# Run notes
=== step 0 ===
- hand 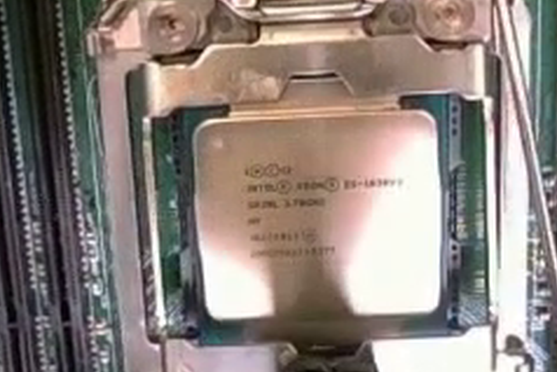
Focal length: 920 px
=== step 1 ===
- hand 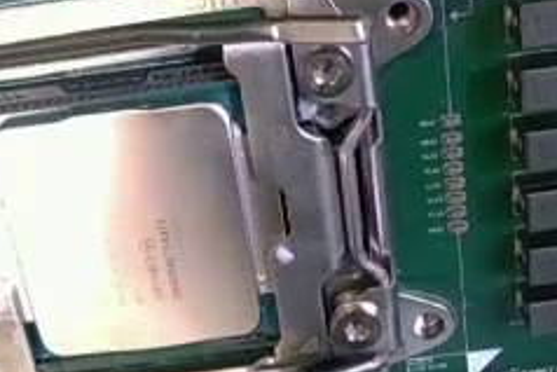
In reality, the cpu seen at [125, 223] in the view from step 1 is 3.9 cm wide.
